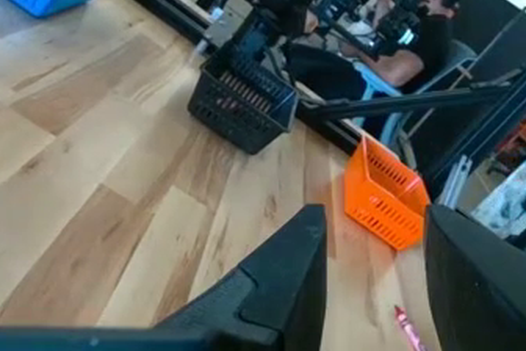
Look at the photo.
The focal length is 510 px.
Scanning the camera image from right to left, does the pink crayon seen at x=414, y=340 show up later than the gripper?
no
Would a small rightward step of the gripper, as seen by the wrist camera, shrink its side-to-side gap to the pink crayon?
yes
